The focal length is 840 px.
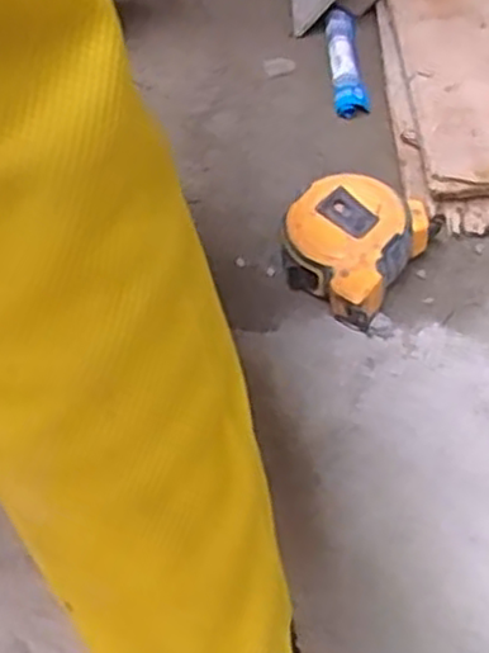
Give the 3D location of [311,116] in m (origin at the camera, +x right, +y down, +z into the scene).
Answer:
(0.047, -0.149, 0.588)

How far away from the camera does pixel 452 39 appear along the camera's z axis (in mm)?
574

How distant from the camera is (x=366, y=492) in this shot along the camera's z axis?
443 millimetres

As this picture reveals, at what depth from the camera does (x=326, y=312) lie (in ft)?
1.627

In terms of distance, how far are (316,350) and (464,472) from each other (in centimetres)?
10.5

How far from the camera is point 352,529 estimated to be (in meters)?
0.433

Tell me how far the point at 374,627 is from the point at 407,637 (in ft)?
0.053

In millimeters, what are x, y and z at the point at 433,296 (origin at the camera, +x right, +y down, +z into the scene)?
(115, -19, 508)

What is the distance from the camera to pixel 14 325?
172mm

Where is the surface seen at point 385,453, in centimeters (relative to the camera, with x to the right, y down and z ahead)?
(7.6, 6.8, 45.4)

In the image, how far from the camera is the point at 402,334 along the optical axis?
0.488 m

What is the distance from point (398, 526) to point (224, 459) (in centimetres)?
26.0

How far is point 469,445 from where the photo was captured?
45.4cm

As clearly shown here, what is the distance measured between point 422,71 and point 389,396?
8.94 inches

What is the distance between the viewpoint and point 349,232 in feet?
1.587

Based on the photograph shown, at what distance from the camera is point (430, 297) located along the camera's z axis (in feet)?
1.663
